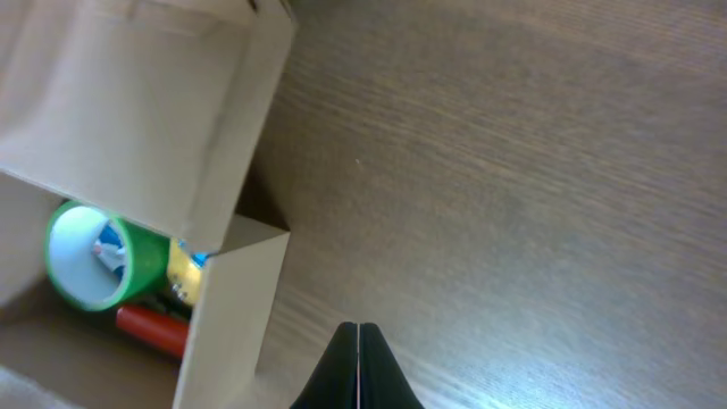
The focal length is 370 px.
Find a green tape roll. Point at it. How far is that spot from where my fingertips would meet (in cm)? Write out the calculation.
Where the fingertips would meet: at (359, 338), depth ≈ 9.5 cm
Green tape roll: at (89, 285), depth ≈ 30.8 cm
Forward = object depth - fingertip depth = 30.8 - 9.5 = 21.3 cm
Right of the fingertips ≈ -22.9 cm
Down from the fingertips ≈ 3.5 cm
Distance = sqrt(forward^2 + right^2 + down^2) = sqrt(21.3^2 + (-22.9)^2 + 3.5^2) = 31.5 cm
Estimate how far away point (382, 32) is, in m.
0.27
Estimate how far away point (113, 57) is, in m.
0.23
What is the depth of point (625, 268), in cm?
23.8
